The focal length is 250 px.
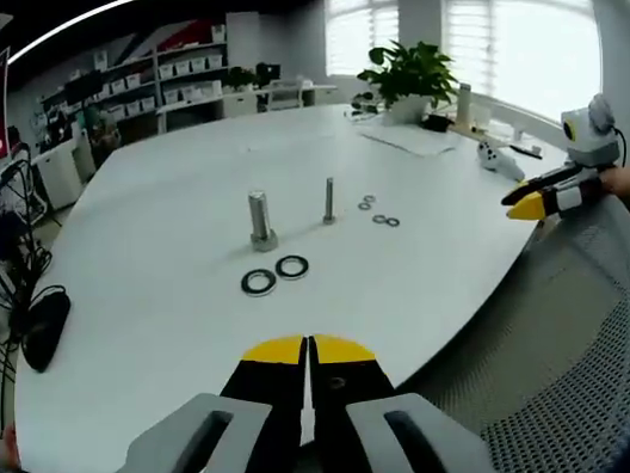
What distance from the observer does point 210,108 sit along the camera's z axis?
401.6 centimetres

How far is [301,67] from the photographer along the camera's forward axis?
4290mm

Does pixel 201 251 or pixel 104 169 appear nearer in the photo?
pixel 201 251

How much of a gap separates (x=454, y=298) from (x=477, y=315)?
3.5cm

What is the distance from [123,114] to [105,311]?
17.084ft

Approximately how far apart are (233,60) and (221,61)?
0.247 meters

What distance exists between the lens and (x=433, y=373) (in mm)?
172

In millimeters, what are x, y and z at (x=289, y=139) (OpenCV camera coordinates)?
(-71, -276, 680)

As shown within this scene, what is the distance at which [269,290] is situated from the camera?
24.2cm

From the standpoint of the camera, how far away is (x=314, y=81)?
13.534ft

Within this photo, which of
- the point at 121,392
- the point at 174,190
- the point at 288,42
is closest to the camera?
the point at 121,392

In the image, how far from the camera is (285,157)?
549 millimetres

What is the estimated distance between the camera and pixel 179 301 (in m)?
0.225

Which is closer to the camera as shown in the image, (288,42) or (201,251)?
(201,251)

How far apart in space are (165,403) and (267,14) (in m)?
6.102

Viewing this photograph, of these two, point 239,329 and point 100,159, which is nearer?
point 239,329

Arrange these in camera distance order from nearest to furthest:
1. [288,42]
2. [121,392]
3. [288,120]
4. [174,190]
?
[121,392] < [174,190] < [288,120] < [288,42]

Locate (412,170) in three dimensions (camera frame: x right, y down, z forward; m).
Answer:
(0.205, -0.136, 0.491)

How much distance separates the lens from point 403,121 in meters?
0.908

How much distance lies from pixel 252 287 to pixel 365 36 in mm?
3954

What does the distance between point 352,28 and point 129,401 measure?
14.349ft

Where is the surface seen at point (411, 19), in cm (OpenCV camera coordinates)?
(113.1, -240.1, 190.1)

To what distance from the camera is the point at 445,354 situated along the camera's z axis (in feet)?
0.608
